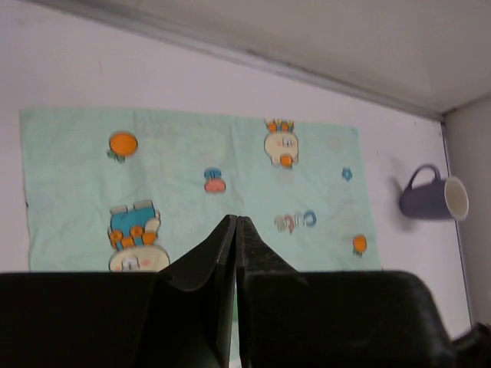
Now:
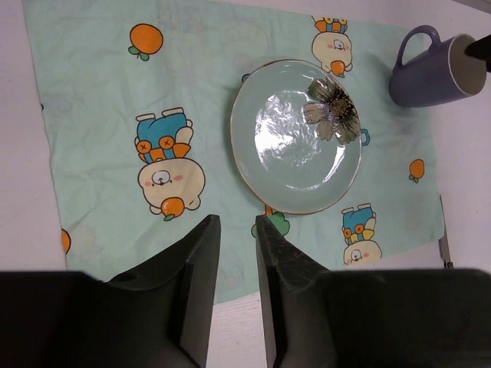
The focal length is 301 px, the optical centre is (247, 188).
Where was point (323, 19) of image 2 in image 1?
[273, 121]
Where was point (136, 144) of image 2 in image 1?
[109, 234]
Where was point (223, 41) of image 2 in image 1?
[189, 143]
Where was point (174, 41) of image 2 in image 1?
[147, 145]
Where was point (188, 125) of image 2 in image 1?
[156, 215]
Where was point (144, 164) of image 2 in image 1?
[115, 251]
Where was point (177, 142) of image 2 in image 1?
[146, 230]
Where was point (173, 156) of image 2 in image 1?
[142, 243]
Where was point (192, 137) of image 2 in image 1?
[160, 226]
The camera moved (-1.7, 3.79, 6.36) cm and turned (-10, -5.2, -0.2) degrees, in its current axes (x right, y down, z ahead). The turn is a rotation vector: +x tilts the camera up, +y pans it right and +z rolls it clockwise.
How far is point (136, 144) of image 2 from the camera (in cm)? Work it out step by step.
Same point in image 1: (109, 234)
Lens distortion: small
Without the rotation = (109, 234) rotated by (10, 5.2, 0.2) degrees = (142, 180)
Shift in y = 180 - 144 = 36 px
Pixels from centre = 180 - 188 = -8 px
Depth = (focal length * move down - pixels from centre * move ahead) / shift = (301 * 3.79 - (-8) * 6.36) / 36 = (1140.79 - (-50.88)) / 36 = 1191.67 / 36 = 33.1 cm
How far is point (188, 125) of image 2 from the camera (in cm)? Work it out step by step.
Same point in image 1: (156, 215)
Lens distortion: small
Without the rotation = (156, 215) rotated by (10, 5.2, 0.2) degrees = (185, 162)
Shift in y = 162 - 125 = 37 px
Pixels from centre = 162 - 188 = -26 px
Depth = (focal length * move down - pixels from centre * move ahead) / shift = (301 * 3.79 - (-26) * 6.36) / 37 = (1140.79 - (-165.36)) / 37 = 1306.15 / 37 = 35.3 cm
